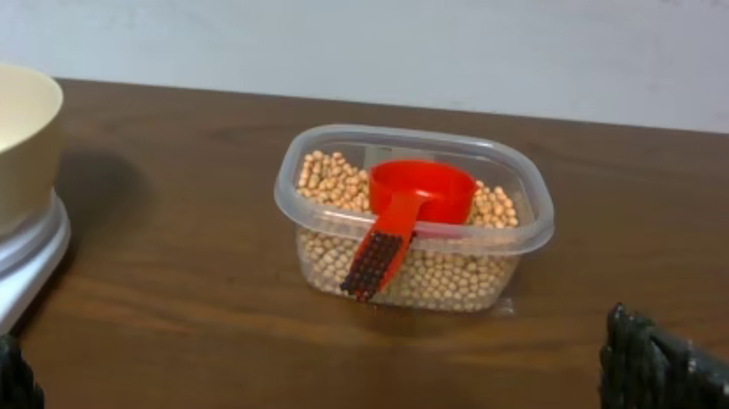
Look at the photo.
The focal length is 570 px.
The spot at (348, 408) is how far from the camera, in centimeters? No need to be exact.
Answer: 29
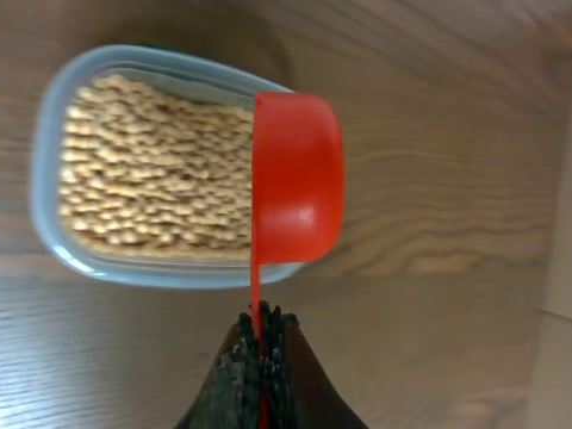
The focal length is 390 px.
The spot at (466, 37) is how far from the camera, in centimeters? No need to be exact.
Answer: 43
